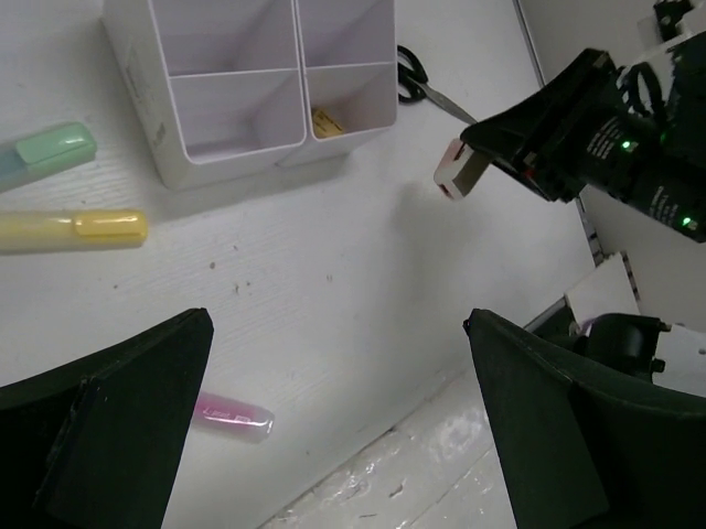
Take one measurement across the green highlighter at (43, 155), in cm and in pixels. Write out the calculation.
True size ~ 2.6 cm
Opposite edges: (36, 134), (50, 174)
Size in pixels = sqrt((50 - 36)**2 + (174 - 134)**2) = 42 px
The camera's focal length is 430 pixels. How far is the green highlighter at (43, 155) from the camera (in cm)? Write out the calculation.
Depth = focal length * true size / size in pixels = 430 * 2.6 / 42 = 26.6 cm
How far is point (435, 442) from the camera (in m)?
0.448
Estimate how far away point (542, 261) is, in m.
0.600
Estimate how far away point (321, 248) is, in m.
0.403
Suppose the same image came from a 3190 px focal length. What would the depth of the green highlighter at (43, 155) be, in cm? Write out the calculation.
Depth = focal length * true size / size in pixels = 3190 * 2.6 / 42 = 197.5 cm
